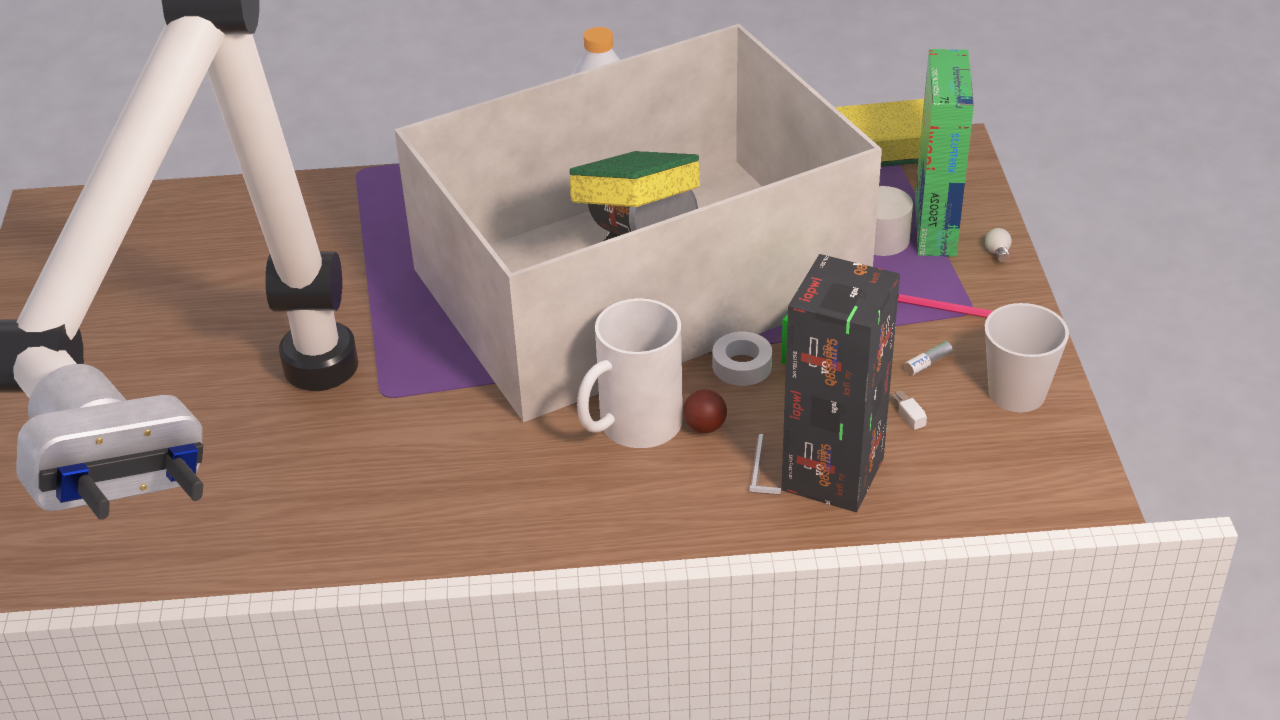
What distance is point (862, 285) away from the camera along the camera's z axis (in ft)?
4.67

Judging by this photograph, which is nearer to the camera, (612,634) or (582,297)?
(612,634)

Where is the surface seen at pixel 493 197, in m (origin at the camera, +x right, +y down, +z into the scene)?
(-0.148, -0.164, 1.782)

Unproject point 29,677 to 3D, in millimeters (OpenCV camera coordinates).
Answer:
(-457, 238, 1323)

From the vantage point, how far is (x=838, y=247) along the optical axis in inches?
66.37

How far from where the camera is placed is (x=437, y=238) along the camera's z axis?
1.67 m

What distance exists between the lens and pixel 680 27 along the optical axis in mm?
3352

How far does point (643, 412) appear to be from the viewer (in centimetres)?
156.2

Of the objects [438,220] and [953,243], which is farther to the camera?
[953,243]

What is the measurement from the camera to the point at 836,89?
10.421ft

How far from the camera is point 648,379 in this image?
5.044 feet

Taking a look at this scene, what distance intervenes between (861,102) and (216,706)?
205.3 cm

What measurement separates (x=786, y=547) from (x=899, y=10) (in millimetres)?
2088

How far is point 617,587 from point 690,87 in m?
0.69

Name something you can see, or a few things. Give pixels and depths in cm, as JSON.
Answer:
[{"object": "ball", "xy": [704, 411], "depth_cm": 157.6}, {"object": "cup", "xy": [1018, 371], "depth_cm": 157.1}]

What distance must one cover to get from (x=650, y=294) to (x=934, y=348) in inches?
10.95

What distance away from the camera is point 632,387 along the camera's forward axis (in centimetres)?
154.3

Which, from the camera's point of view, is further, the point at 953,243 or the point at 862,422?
the point at 953,243
